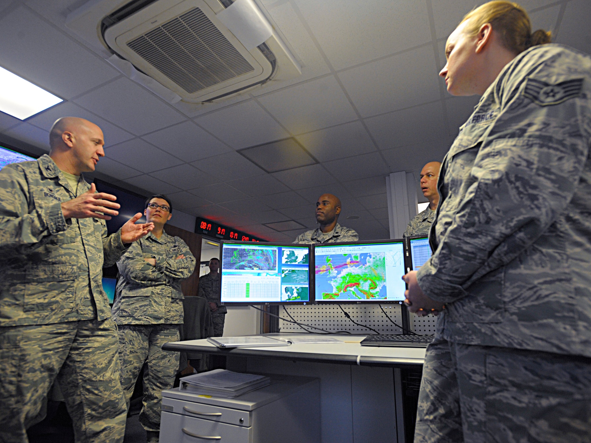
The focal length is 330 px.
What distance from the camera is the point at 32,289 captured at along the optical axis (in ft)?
3.82

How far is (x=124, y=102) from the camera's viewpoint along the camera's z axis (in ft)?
9.01

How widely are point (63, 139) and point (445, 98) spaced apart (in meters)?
2.68

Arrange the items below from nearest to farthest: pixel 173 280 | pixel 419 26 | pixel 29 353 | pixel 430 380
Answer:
pixel 430 380, pixel 29 353, pixel 419 26, pixel 173 280

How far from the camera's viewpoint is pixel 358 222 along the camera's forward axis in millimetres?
6363

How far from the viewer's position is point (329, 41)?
2.13 metres

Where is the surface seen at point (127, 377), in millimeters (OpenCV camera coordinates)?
(-1038, 965, 2011)

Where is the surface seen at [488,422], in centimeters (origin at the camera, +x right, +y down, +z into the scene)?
(32, 34, 55)

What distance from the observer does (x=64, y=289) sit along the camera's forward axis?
1.23 m

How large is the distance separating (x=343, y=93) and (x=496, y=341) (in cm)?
245

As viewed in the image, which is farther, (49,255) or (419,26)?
(419,26)

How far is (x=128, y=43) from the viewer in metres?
2.01

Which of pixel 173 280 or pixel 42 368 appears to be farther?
pixel 173 280

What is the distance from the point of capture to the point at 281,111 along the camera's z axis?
2.89 meters

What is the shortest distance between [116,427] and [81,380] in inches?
8.8

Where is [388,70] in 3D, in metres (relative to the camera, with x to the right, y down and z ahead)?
(0.68, -1.11, 2.39)

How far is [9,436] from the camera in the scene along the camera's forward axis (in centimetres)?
104

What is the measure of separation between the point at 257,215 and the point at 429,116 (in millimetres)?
3572

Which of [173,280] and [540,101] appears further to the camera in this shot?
[173,280]

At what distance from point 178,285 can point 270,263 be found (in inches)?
46.2

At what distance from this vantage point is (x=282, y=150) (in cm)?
358

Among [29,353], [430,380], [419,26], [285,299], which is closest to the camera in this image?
[430,380]

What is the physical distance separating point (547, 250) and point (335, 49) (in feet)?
6.71
